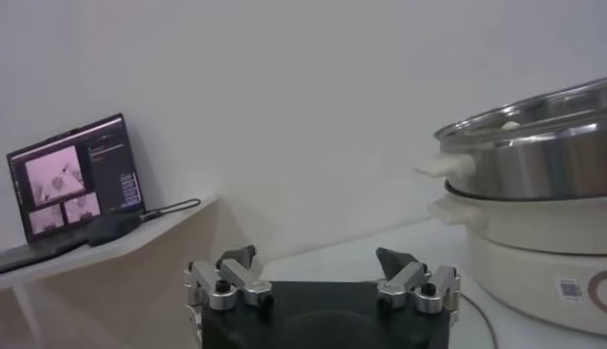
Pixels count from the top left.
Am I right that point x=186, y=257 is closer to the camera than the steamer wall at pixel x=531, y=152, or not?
no
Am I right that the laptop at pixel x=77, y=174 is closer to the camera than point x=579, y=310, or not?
no
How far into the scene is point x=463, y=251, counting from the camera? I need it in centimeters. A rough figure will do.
approx. 54 cm
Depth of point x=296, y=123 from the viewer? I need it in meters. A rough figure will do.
approx. 0.74 m
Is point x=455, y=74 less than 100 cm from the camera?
yes
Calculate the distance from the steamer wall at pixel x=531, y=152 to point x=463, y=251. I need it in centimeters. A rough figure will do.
approx. 30 cm
